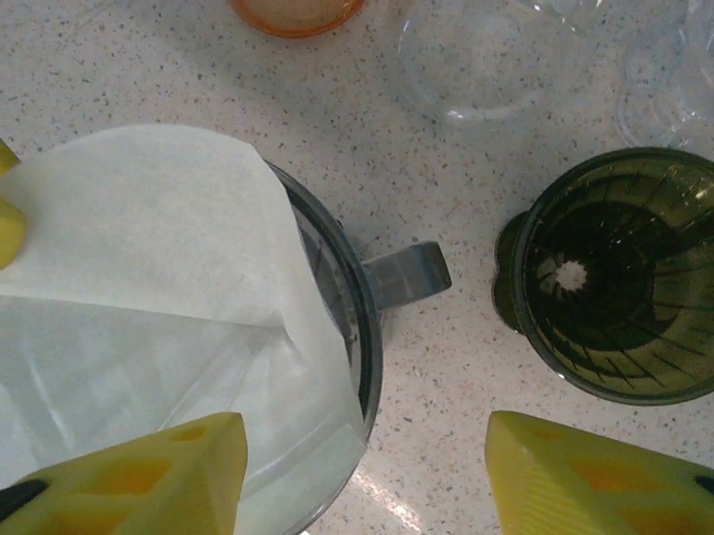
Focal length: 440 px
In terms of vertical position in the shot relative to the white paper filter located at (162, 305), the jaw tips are further down.
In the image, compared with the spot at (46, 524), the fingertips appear higher.
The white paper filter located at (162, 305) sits 2.9 inches from the gripper's fingertips.
